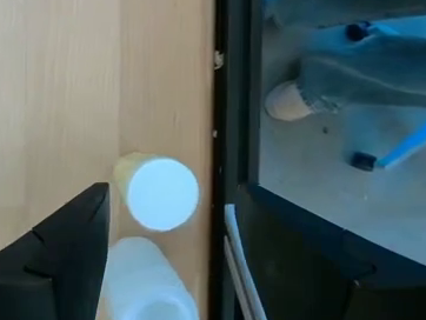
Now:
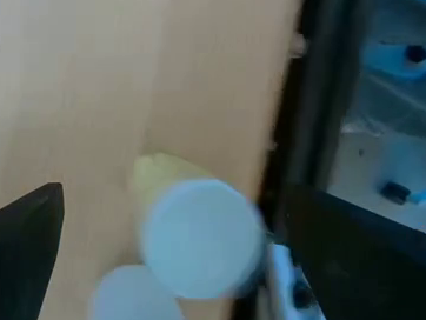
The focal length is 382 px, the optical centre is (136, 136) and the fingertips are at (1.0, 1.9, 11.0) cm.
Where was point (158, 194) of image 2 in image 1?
[130, 176]
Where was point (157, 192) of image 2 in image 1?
[129, 175]
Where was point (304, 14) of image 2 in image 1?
[217, 36]
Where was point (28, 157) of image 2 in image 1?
[41, 172]
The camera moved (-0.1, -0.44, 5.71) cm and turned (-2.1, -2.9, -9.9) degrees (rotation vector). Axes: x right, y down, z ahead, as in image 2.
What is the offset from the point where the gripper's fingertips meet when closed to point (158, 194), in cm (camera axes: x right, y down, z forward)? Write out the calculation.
Match in image 1: (130, 176)
Lens distortion: small
Without the rotation = (130, 176) rotated by (2.1, 2.9, 9.9) degrees = (144, 162)
Shift in y = 162 - 194 = -32 px
Pixels from centre = 162 - 136 = 26 px
Depth = (focal length · move down - pixels from centre · move ahead) / shift = (382 · (-0.44) - 26 · 5.71) / (-32) = (-168.08 - 148.46) / (-32) = -316.54 / (-32) = 9.9 cm
Right of the camera = (x - centre x) · depth / focal length = (158 - 136) · 9.9 / 382 = 0.6 cm
Down from the camera = (y - centre y) · depth / focal length = (194 - 136) · 9.9 / 382 = 1.5 cm
Offset = (right, down, depth) - fingertips = (0.6, 1.5, 9.9) - (1.0, 1.9, 11.0) = (-0.4, -0.4, -1.1) cm
Is that point where the fingertips would close? yes
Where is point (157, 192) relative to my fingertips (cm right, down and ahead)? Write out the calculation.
Match in image 1: (129, 175)
Lens distortion: small
Without the rotation = (129, 175) rotated by (2.1, 2.9, 9.9) degrees = (143, 161)
Shift in y = 161 - 192 = -31 px
Pixels from centre = 161 - 136 = 25 px
Depth = (focal length · move down - pixels from centre · move ahead) / shift = (382 · (-0.44) - 25 · 5.71) / (-31) = (-168.08 - 142.75) / (-31) = -310.83 / (-31) = 10.0 cm
Right of the camera = (x - centre x) · depth / focal length = (157 - 136) · 10.0 / 382 = 0.5 cm
Down from the camera = (y - centre y) · depth / focal length = (192 - 136) · 10.0 / 382 = 1.5 cm
Offset = (right, down, depth) - fingertips = (0.5, 1.5, 10.0) - (1.0, 1.9, 11.0) = (-0.5, -0.4, -1.0) cm
Is that point where the fingertips would close? yes
